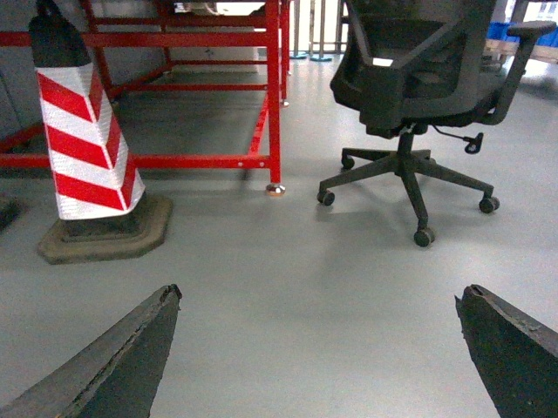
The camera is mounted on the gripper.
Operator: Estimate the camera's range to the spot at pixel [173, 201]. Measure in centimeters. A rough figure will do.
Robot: It's about 132 cm away.
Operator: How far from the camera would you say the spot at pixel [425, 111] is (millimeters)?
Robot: Somewhere near 968 mm.
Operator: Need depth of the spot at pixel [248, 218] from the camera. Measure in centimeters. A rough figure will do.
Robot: 122 cm.
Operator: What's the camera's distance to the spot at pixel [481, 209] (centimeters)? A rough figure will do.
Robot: I'd say 126 cm.
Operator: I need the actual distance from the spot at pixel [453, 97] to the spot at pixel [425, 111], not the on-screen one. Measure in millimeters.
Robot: Roughly 78 mm.
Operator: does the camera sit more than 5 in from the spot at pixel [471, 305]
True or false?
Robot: false
